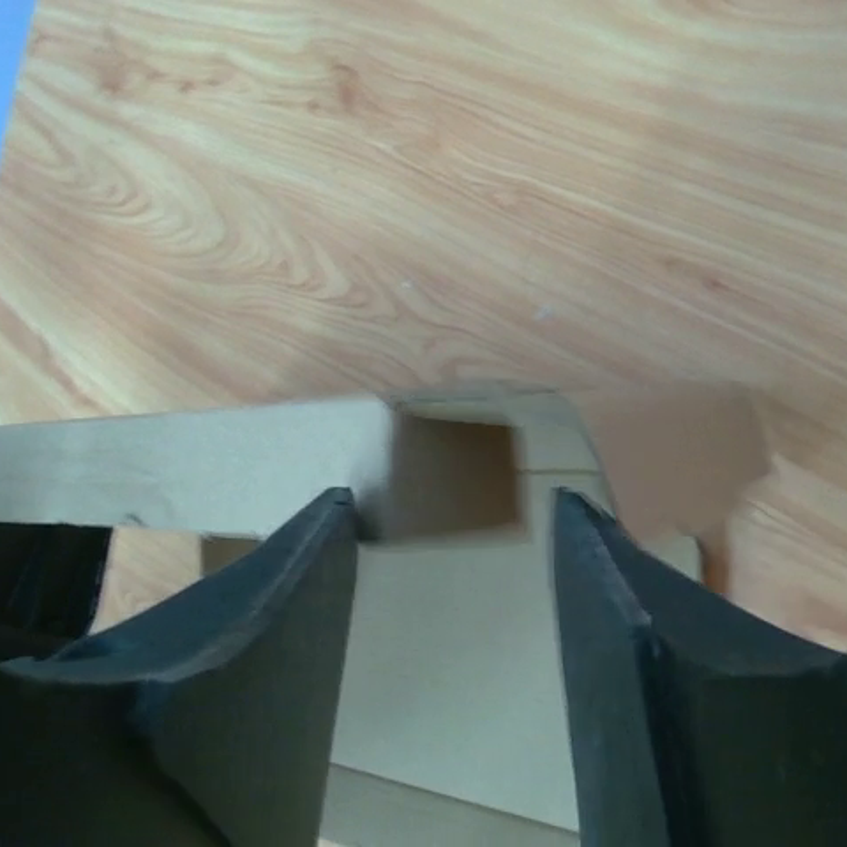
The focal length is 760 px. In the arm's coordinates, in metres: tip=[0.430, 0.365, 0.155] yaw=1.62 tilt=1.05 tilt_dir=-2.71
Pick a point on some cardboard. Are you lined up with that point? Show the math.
Cardboard: at (452, 459)
Where the gripper would land if lowered straight down: (429, 509)
Error right in the picture ≈ 0.000 m
Error up in the picture ≈ 0.010 m
Picture right, in the arm's axes = (cos(yaw), sin(yaw)) = (cos(1.62), sin(1.62)) = (-0.049, 0.999)
Picture up, in the arm's axes = (-sin(yaw), cos(yaw)) = (-0.999, -0.049)
Move = error right × picture right + error up × picture up = 0.000 × (-0.049, 0.999) + 0.010 × (-0.999, -0.049) = (-0.010, 0.000) m
Target = tip + move = (0.430, 0.365) + (-0.010, 0.000) = (0.420, 0.365) m
Distance to move = √((-0.010)² + 0.000²) = 0.010 m
Lined up (within 0.02 m)? 0.010 < 0.02, so yes
